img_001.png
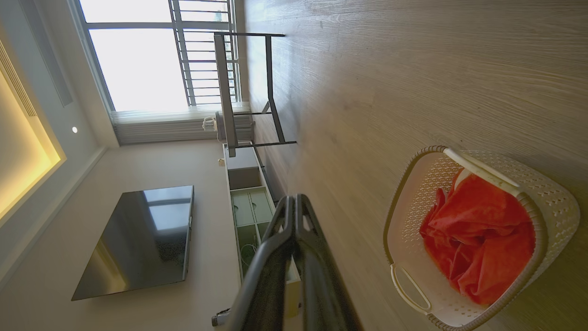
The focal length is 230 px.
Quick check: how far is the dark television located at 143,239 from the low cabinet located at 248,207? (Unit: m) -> 0.90 m
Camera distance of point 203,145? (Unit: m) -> 3.43 m
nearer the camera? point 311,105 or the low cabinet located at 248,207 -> point 311,105
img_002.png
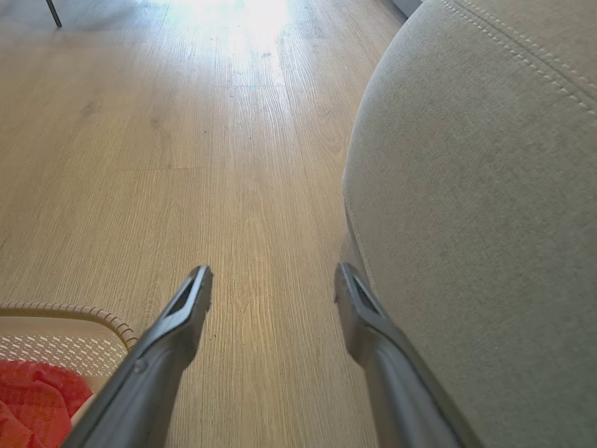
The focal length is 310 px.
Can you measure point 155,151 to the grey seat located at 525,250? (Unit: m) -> 0.62 m
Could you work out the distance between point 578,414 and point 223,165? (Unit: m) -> 0.56 m
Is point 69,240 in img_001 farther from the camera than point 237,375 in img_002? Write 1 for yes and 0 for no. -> 1
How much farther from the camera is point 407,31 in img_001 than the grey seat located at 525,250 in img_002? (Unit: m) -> 0.44 m
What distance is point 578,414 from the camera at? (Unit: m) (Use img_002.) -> 0.12 m
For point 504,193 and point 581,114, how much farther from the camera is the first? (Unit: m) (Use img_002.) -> 0.02 m
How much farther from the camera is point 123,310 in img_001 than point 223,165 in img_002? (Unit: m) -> 0.88 m
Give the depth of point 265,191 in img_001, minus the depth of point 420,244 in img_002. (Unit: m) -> 1.83 m
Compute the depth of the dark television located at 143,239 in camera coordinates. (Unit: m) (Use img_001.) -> 1.85 m
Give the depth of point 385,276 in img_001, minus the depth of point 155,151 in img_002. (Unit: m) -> 0.19 m
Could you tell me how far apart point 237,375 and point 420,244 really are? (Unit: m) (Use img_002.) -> 0.27 m
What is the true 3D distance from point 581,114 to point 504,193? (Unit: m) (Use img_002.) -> 0.04 m
